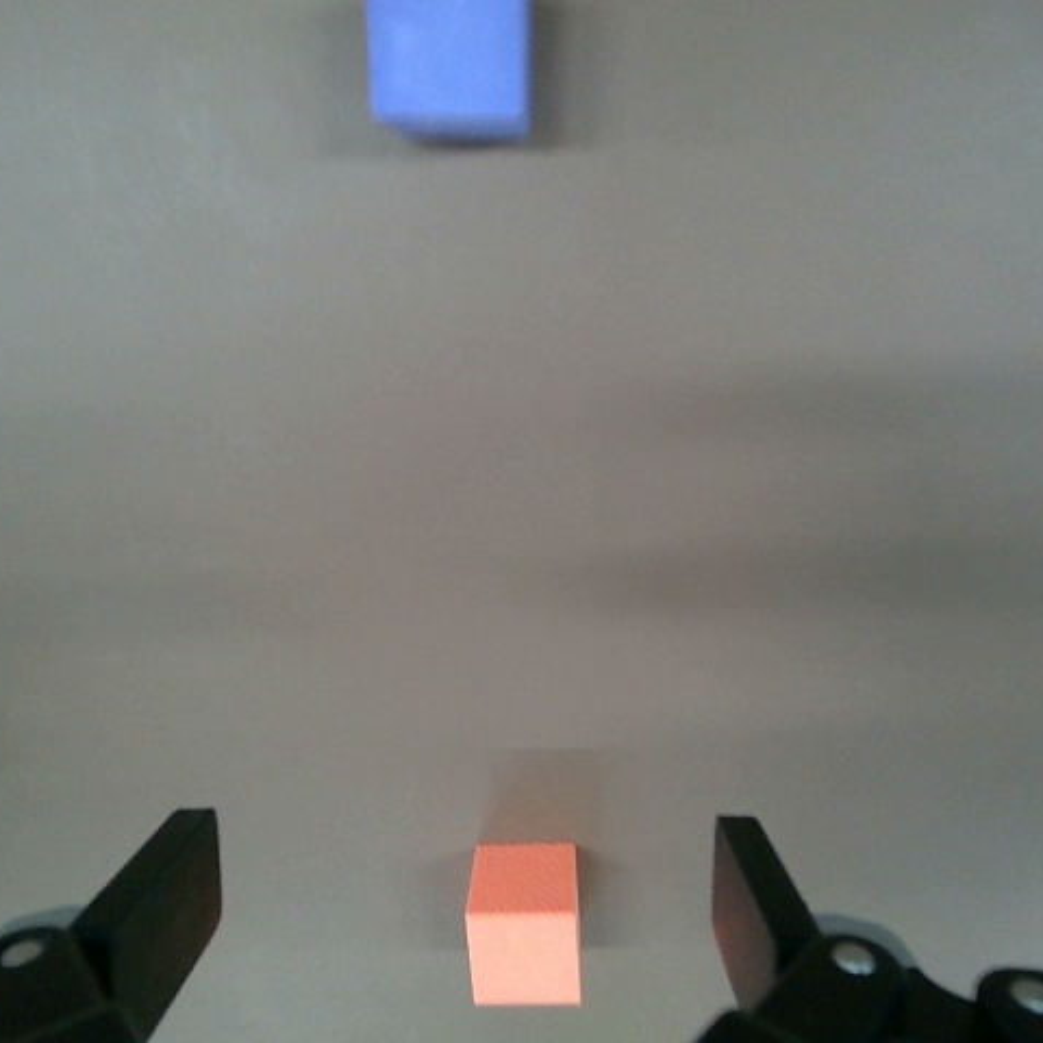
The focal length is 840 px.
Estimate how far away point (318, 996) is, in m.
0.550
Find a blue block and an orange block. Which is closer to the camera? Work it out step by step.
Blue block: pixel (448, 59), depth ~ 31.9 cm
Orange block: pixel (526, 902), depth ~ 46.3 cm
Depths: 31.9 < 46.3
Closer to the camera: blue block
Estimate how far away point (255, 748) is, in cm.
48.9
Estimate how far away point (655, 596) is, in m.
0.451
